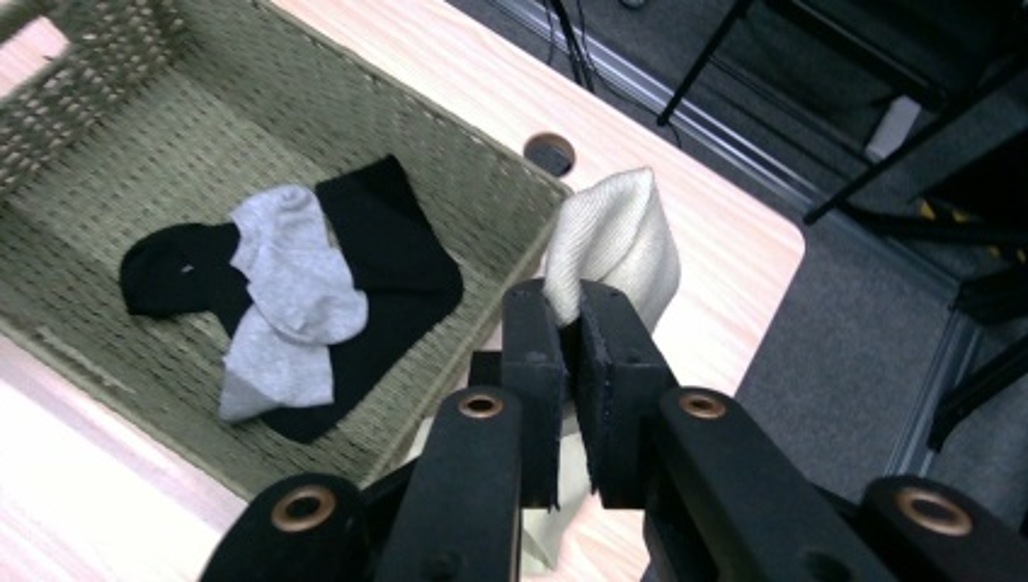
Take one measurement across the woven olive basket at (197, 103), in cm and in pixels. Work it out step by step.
True span ≈ 26.5 cm
Edges: (105, 404), (329, 41)
Apparent span = √((329 - 105)² + (404 - 41)²) = 427 px
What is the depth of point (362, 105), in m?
0.402
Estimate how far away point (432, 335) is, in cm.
42.3
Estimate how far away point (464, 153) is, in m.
0.378
